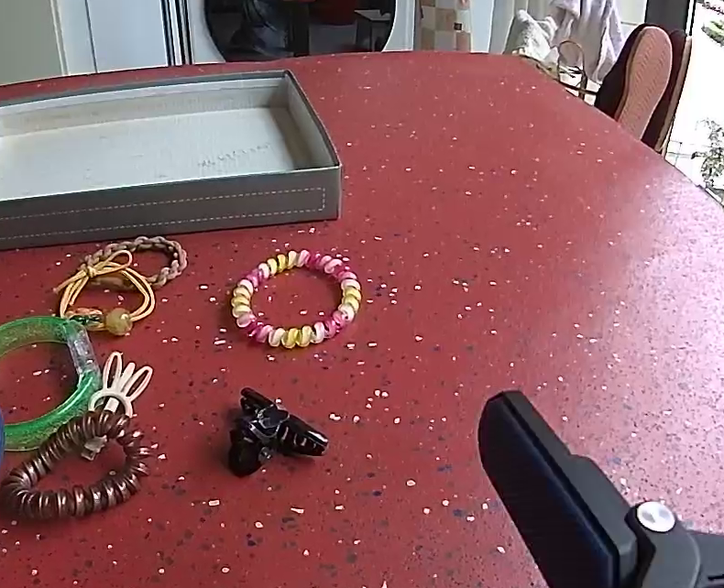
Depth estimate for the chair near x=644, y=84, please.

84.9 centimetres.

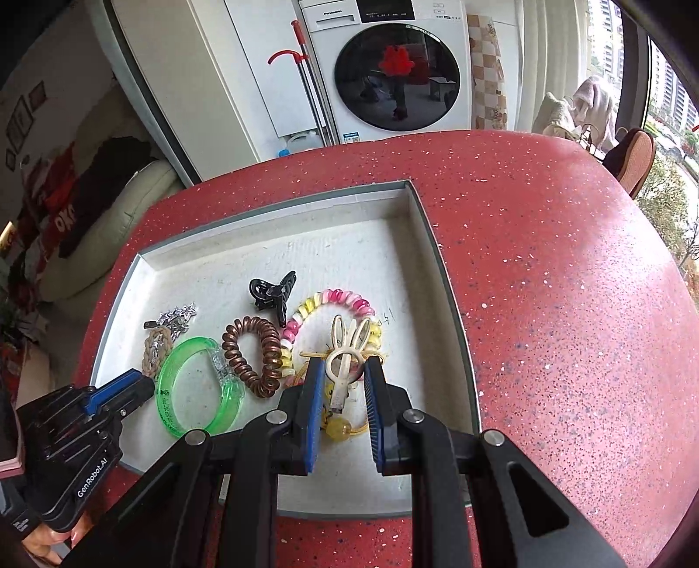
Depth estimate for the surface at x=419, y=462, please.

6.0 centimetres.

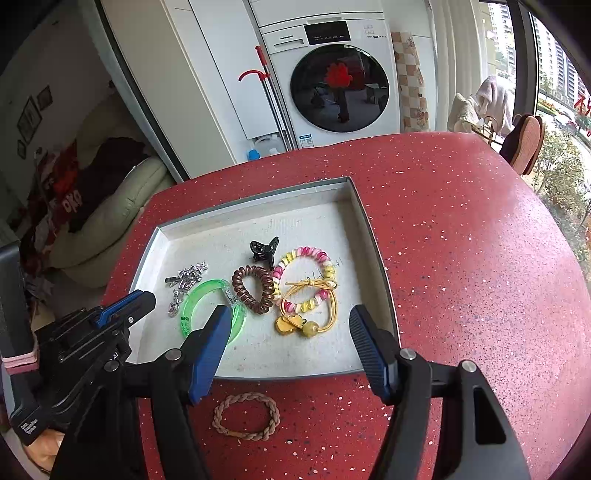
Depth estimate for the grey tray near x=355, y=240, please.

23.5 centimetres.

